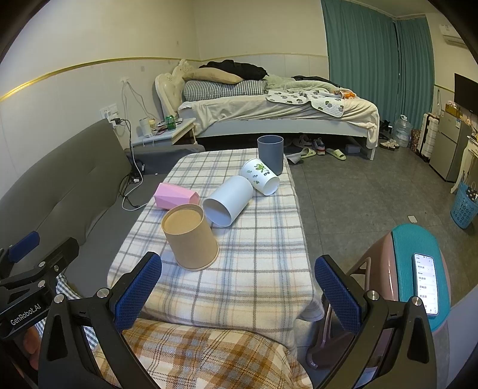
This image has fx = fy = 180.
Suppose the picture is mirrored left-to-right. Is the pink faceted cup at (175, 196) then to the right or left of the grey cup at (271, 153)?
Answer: right
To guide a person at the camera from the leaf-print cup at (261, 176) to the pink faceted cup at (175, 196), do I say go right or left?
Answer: left
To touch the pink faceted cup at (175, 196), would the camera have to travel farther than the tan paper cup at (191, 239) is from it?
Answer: yes
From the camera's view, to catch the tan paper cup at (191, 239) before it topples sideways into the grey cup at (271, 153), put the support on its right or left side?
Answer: right
